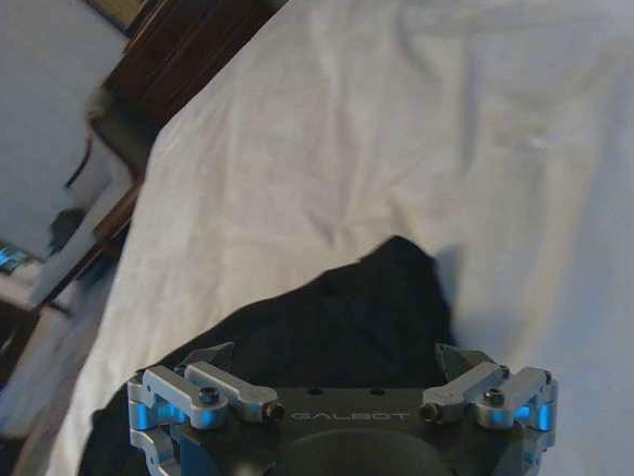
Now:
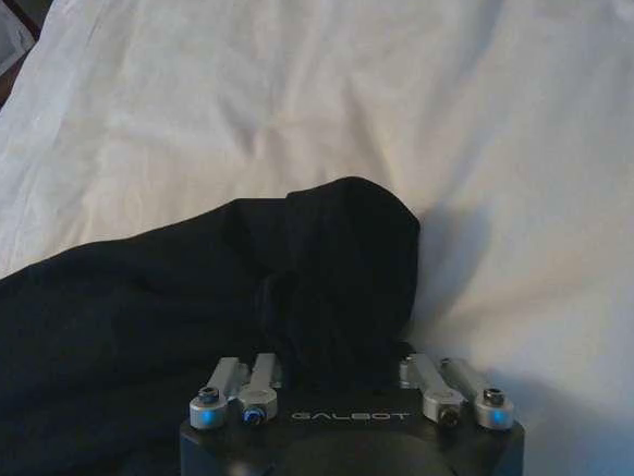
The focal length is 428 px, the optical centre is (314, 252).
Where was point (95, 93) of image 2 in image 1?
[210, 215]
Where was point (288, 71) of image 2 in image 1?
[349, 189]
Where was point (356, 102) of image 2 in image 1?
[396, 206]
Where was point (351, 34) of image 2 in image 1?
[386, 161]
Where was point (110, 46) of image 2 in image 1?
[214, 179]
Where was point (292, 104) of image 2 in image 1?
[355, 210]
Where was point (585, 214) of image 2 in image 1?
[524, 257]
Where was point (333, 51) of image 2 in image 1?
[377, 173]
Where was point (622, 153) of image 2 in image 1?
[540, 222]
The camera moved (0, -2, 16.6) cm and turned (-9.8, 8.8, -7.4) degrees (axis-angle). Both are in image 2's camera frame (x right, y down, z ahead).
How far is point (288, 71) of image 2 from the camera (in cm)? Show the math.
Same point in image 1: (349, 189)
Lens distortion: small
With the camera's turn undone = (349, 189) rotated by (9.8, -8.8, 7.4) degrees = (296, 113)
Shift in y = 113 − 71 = 42 px
Pixels from centre = 113 − 252 = -139 px
Depth = (focal length × move down − pixels from centre × move ahead) ÷ shift = (428 × (-2) − (-139) × 16.6) ÷ 42 = (-856 − (-2307.4)) ÷ 42 = 1451.4 ÷ 42 = 34.6 cm
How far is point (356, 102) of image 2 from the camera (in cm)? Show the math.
Same point in image 1: (396, 206)
Lens distortion: small
With the camera's turn undone = (396, 206) rotated by (9.8, -8.8, 7.4) degrees = (341, 138)
Shift in y = 138 − 102 = 36 px
Pixels from centre = 138 − 252 = -114 px
Depth = (focal length × move down − pixels from centre × move ahead) ÷ shift = (428 × (-2) − (-114) × 16.6) ÷ 36 = (-856 − (-1892.4)) ÷ 36 = 1036.4 ÷ 36 = 28.8 cm
